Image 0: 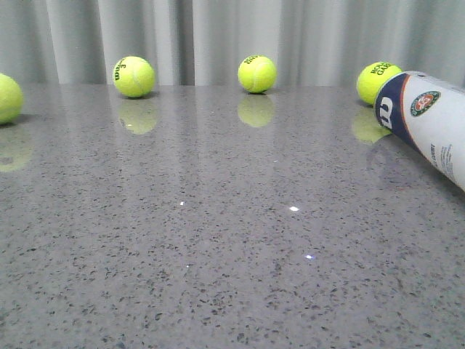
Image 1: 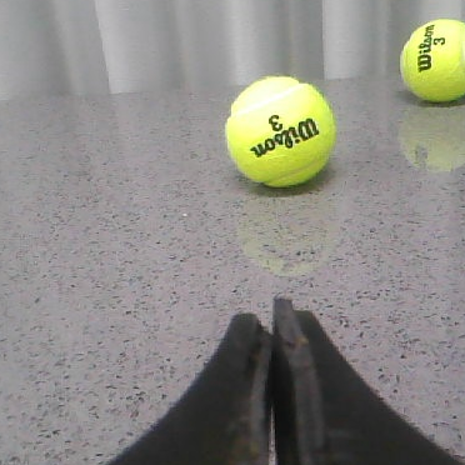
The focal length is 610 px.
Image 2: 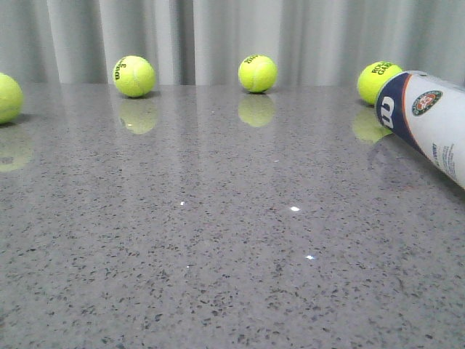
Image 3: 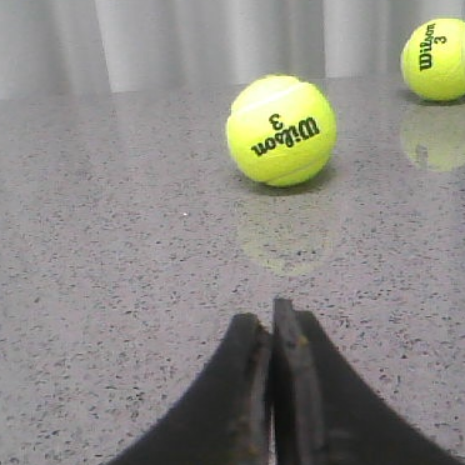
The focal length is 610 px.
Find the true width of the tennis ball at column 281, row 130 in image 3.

about 2.6 in

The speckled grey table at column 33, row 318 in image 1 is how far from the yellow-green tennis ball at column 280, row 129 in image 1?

about 6.4 in

